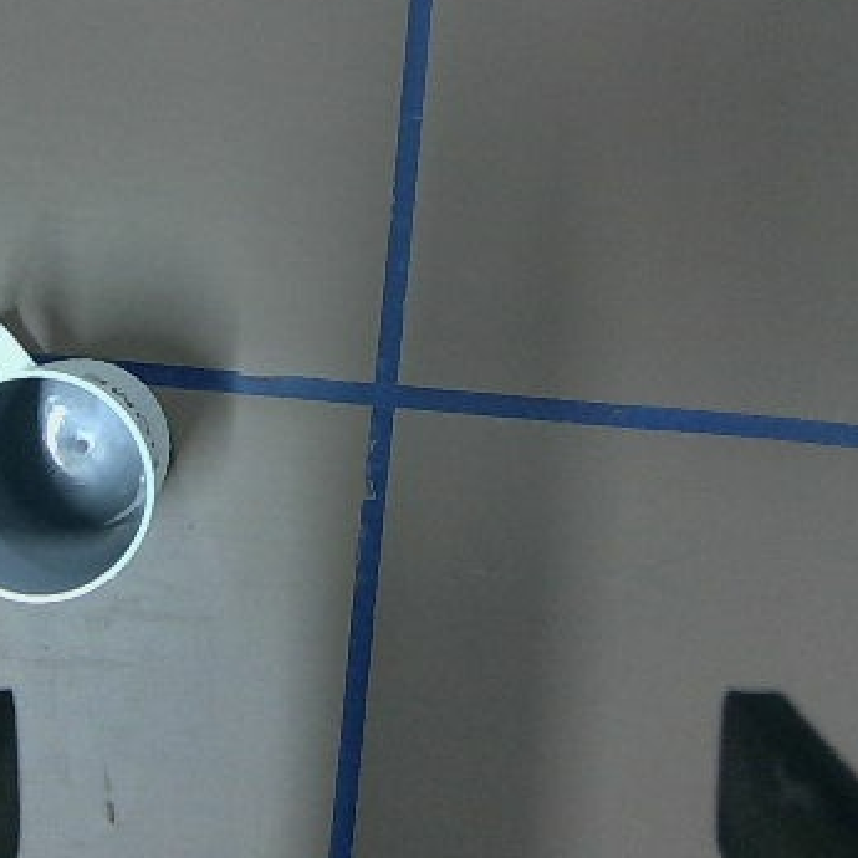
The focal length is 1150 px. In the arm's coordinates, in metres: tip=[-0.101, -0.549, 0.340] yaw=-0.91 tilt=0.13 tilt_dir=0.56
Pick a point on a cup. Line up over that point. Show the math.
Cup: pixel (46, 463)
Where the gripper would land: (296, 454)
Offset right in the picture ≈ -0.109 m
Offset up in the picture ≈ -0.003 m
Picture right, in the arm's axes = (cos(yaw), sin(yaw)) = (cos(-0.91), sin(-0.91)) = (0.614, -0.790)
Picture up, in the arm's axes = (-sin(yaw), cos(yaw)) = (0.790, 0.614)
Move = offset right × picture right + offset up × picture up = -0.109 × (0.614, -0.790) + (-0.003) × (0.790, 0.614) = (-0.069, 0.084) m
Target = tip + move = (-0.101, -0.549) + (-0.069, 0.084) = (-0.170, -0.465) m
Distance to move = √((-0.069)² + 0.084²) = 0.109 m
Lined up to begin with (within 0.02 m)? 0.109 ≥ 0.02, so no
